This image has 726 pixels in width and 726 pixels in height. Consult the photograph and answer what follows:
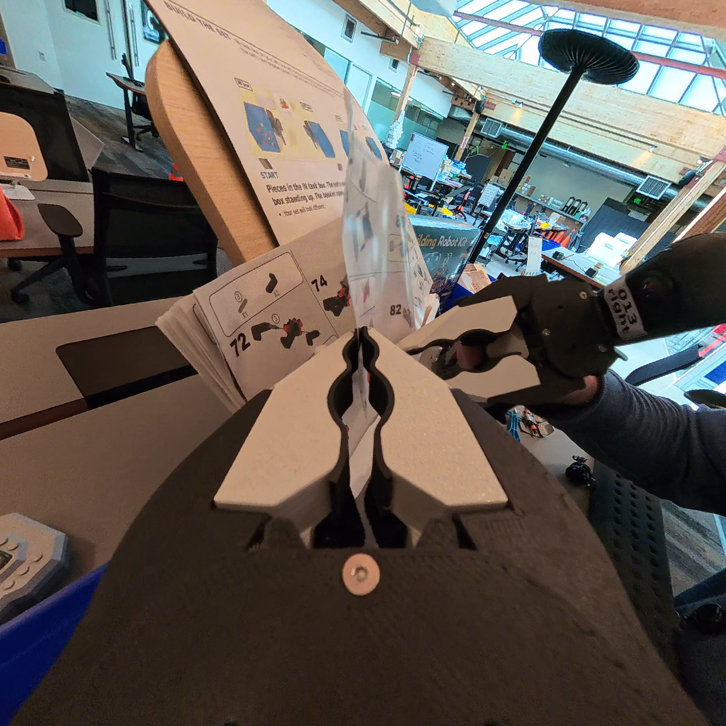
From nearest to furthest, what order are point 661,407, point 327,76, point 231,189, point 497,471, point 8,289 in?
point 497,471 < point 231,189 < point 327,76 < point 661,407 < point 8,289

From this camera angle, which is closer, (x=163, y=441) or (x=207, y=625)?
(x=207, y=625)

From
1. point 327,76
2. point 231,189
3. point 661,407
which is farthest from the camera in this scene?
point 661,407

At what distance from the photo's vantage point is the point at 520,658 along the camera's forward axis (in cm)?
4.1

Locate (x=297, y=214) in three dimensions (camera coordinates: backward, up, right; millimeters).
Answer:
(-176, 86, -38)

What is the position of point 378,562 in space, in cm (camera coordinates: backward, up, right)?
(-5.1, -3.3, 0.3)

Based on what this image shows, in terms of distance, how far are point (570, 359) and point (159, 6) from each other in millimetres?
289

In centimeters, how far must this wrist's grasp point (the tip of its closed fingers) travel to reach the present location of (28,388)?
39.1

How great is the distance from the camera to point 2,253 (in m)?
1.09

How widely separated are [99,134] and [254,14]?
633.0cm

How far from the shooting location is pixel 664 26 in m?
2.86

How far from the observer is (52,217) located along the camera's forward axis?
3.706 feet

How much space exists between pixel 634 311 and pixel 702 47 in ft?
25.92

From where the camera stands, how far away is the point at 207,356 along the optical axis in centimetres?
12.4

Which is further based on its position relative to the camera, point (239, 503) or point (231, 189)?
point (231, 189)

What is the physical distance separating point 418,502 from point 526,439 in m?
0.54

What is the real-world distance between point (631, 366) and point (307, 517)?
4.25 m

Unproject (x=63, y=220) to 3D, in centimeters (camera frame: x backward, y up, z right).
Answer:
(-114.0, 53.3, -112.2)

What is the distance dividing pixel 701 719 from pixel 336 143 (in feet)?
1.02

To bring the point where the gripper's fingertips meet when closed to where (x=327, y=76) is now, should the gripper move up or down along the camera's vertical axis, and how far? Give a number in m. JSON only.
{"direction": "up", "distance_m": 0.233}

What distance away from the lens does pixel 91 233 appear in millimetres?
1326

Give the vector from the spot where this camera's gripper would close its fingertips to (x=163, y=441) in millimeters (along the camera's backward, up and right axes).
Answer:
(-171, -98, -211)

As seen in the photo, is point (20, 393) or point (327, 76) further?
point (20, 393)

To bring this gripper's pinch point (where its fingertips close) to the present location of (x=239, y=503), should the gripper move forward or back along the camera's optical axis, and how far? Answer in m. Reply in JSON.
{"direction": "back", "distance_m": 0.088}

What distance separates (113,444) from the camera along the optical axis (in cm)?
30.4

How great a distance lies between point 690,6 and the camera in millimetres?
2655

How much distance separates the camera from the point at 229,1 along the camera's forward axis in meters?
0.17
